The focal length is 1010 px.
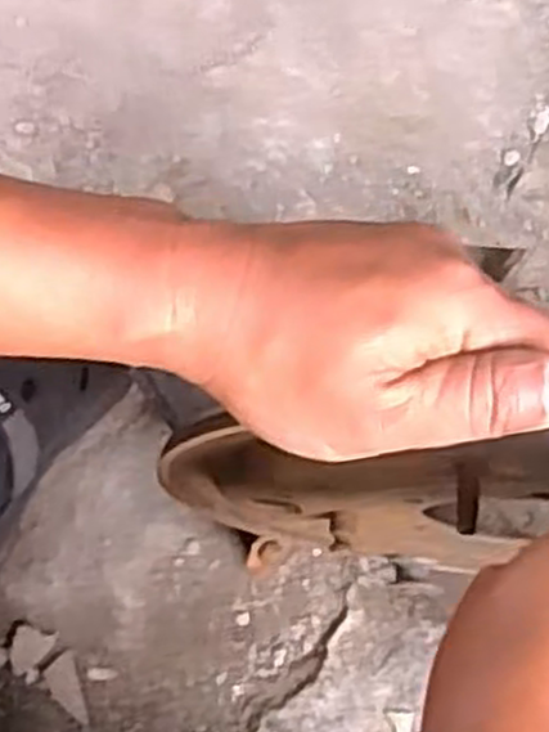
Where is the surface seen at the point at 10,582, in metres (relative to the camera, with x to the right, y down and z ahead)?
(-0.156, 0.127, 0.644)

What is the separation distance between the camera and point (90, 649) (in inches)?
25.01

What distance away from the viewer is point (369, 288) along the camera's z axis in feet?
0.91

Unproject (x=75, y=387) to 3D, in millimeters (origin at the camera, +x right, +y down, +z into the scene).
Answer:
(-114, 11, 610)

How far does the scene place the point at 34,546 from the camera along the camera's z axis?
25.53 inches

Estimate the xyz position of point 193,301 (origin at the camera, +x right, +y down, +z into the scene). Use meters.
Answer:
(-0.022, -0.018, 0.282)

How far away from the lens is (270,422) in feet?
0.94

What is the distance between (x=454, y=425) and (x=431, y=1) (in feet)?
1.73

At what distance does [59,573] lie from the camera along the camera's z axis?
643mm

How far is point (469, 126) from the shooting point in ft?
2.27

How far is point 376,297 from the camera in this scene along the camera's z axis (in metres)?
0.27

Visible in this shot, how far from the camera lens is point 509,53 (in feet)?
2.29

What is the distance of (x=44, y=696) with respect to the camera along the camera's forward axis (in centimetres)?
63.0
